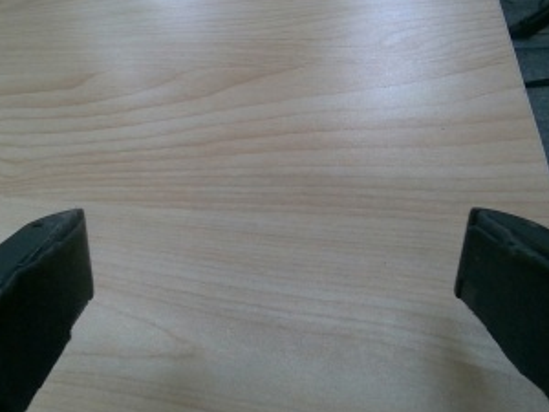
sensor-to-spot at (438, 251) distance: 124 mm
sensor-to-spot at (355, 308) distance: 116 mm
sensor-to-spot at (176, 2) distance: 244 mm
